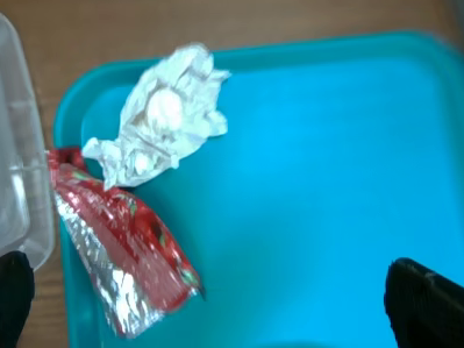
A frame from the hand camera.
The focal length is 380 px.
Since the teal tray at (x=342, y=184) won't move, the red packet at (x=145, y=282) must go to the right in the image to meet it.
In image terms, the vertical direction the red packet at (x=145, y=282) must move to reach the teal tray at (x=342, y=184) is up.
